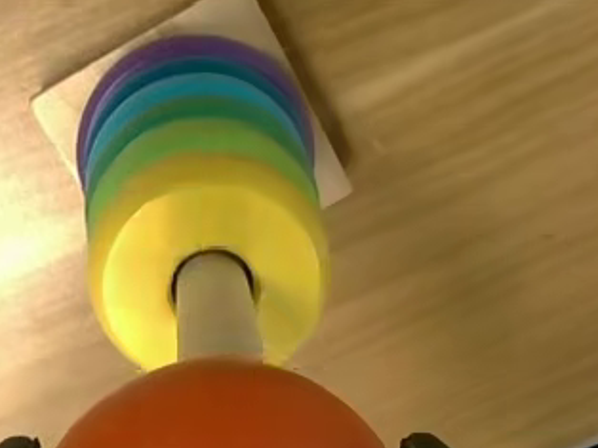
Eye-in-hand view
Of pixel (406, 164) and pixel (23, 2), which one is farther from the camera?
Pixel (406, 164) lies farther out.
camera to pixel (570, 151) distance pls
Depth: 30 centimeters.
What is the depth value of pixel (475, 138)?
Maybe 29 centimeters.
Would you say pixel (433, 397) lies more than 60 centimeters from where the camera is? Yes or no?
No
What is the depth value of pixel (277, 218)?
Estimated at 15 centimeters.
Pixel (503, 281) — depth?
I'd say 31 centimeters.
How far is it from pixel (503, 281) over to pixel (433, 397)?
It comes to 6 centimeters.
